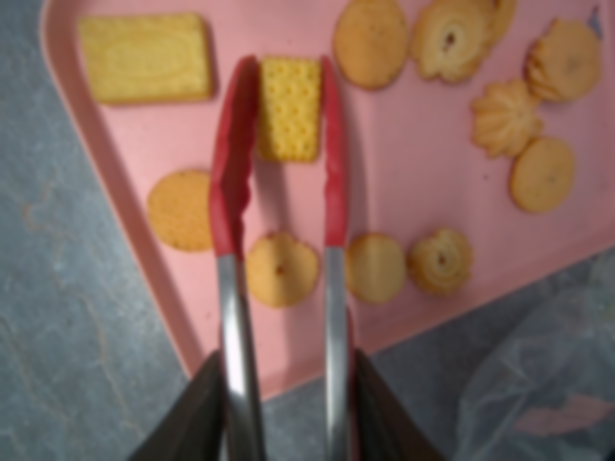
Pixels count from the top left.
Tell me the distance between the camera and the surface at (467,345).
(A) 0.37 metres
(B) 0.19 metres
(B) 0.19 metres

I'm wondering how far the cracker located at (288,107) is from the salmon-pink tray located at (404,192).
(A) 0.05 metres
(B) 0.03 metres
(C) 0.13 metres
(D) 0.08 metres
(D) 0.08 metres

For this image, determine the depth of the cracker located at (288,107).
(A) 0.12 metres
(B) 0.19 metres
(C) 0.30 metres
(A) 0.12 metres

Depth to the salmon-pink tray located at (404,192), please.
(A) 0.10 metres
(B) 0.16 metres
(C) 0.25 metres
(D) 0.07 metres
(B) 0.16 metres

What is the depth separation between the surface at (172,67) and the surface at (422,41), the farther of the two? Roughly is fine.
0.02 metres

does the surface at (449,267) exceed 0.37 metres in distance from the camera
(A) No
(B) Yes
(A) No

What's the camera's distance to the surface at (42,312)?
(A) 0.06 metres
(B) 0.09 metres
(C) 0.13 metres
(C) 0.13 metres

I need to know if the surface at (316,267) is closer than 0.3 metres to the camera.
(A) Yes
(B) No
(A) Yes

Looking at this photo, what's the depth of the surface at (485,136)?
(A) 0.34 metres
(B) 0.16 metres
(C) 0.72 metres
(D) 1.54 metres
(B) 0.16 metres

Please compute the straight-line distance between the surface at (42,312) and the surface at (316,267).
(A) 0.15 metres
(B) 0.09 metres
(A) 0.15 metres

